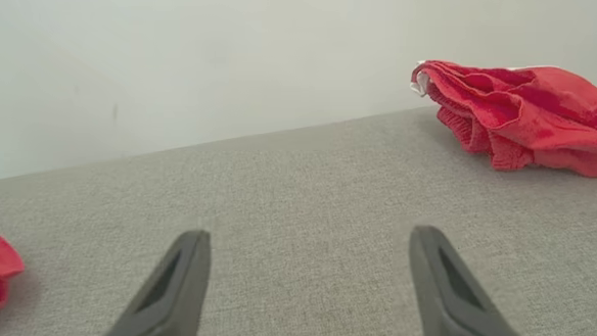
How far is point (302, 139) from where the picture was taken?
[a] 438 mm
[b] 854 mm
a
Point (72, 93) is less than 330 mm from camera, true?
[a] Yes
[b] No
b
how far point (536, 283) from point (72, 93)
[a] 304 mm
[b] 539 mm
b
